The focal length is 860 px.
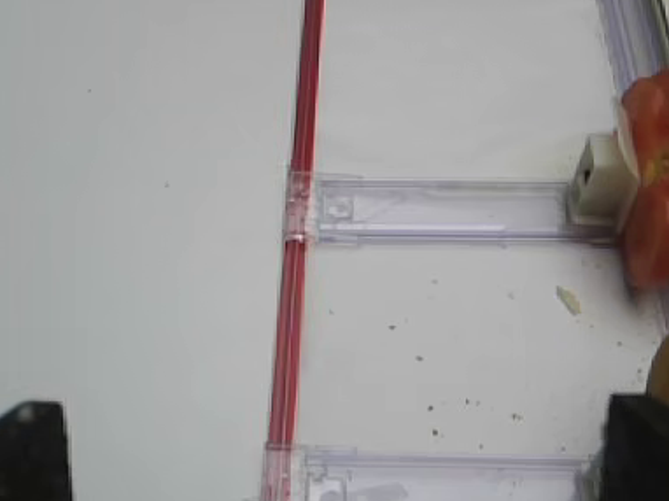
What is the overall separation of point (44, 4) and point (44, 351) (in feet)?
0.75

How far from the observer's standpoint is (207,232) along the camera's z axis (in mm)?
404

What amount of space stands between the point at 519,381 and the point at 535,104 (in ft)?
0.52

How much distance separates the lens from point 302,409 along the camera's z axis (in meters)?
0.35

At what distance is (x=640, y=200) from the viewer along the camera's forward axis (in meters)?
0.36

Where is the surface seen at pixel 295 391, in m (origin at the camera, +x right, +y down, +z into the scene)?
(-0.016, 0.059, 0.357)

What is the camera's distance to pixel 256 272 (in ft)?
1.28

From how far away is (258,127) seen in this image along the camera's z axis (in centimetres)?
44.0

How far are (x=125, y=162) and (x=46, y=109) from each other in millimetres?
60

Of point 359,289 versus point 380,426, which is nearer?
point 380,426

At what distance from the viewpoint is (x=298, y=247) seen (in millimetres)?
397

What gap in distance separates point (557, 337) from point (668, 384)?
0.240ft

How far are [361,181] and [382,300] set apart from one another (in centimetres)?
6.8

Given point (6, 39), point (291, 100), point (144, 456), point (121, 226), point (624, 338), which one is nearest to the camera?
point (144, 456)

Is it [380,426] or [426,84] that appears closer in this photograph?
[380,426]

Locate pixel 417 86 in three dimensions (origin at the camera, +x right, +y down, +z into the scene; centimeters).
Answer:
(4.4, -8.6, 45.2)

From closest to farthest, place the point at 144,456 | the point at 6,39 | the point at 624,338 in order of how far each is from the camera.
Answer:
1. the point at 144,456
2. the point at 624,338
3. the point at 6,39

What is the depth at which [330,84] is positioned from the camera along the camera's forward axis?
0.46m

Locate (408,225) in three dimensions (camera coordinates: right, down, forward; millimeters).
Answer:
(35, -12, 403)

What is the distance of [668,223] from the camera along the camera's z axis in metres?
0.34

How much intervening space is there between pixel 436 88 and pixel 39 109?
0.686 ft

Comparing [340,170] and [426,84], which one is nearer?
[340,170]

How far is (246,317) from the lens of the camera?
0.38 m
